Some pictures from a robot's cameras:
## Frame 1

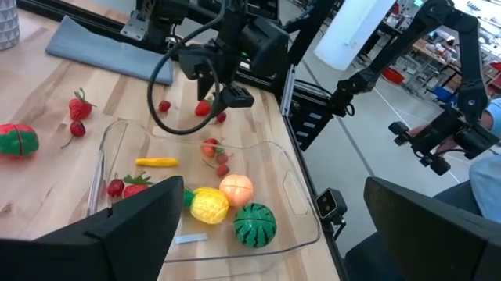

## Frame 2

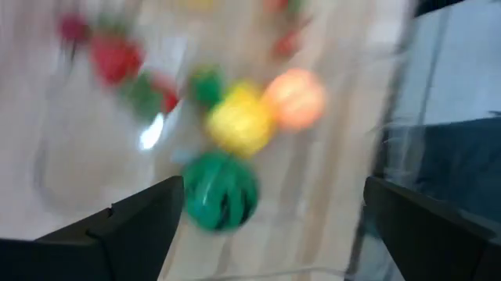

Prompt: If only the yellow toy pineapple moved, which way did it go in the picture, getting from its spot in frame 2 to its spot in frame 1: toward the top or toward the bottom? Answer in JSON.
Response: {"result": "toward the bottom"}

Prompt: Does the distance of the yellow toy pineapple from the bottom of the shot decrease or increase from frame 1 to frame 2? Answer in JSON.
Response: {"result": "increase"}

